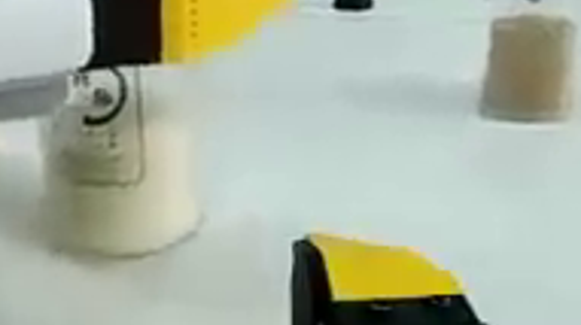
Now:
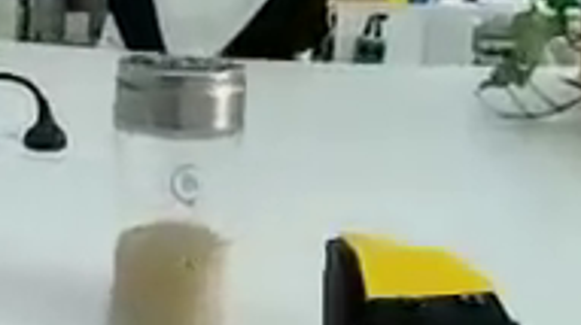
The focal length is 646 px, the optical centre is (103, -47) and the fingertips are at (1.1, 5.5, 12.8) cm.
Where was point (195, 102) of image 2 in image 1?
out of view
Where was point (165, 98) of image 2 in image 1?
out of view
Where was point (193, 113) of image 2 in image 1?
out of view
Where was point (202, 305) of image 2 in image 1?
[565, 83]
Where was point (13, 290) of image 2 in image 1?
[390, 97]
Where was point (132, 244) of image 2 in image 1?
[500, 32]
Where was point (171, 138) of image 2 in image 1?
out of view
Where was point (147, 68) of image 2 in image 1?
out of view
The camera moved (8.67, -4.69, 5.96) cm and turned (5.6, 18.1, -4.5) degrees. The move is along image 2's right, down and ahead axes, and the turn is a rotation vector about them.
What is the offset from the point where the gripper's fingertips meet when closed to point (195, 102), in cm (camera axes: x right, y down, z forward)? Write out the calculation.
Same point in image 1: out of view, so can't triangulate
Estimated depth ≈ 23.9 cm
Right of the camera ≈ 3.5 cm
Down from the camera ≈ 5.7 cm
Offset = (right, down, depth) - fingertips = (3.5, 5.7, 23.9) - (1.1, 5.5, 12.8) = (2.4, 0.2, 11.1) cm
Between the fingers? no
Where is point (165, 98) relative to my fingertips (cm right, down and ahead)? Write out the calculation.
Same point in image 1: out of view, so can't triangulate
Estimated depth ≈ 24.0 cm
Right of the camera = (x - centre x) * depth / focal length = (165 - 103) * 24.0 / 646 = 2.3 cm
Down from the camera = (y - centre y) * depth / focal length = (98 - (-47)) * 24.0 / 646 = 5.4 cm
Offset = (right, down, depth) - fingertips = (2.3, 5.4, 24.0) - (1.1, 5.5, 12.8) = (1.2, -0.1, 11.2) cm
Between the fingers? no
